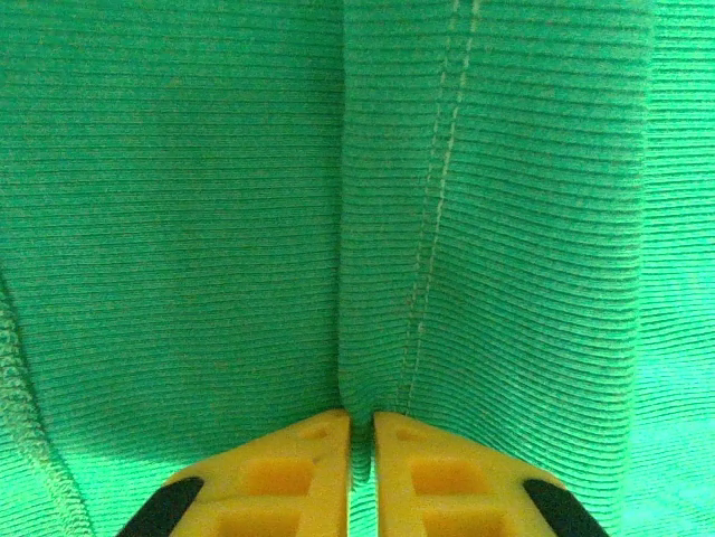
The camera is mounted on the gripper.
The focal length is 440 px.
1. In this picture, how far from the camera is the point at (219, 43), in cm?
6.5 centimeters
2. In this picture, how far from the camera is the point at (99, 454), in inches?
3.4 inches
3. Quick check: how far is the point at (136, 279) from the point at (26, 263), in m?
0.017 meters
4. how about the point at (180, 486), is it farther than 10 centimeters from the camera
nope
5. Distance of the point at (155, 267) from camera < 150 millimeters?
yep
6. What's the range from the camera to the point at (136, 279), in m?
0.076 meters
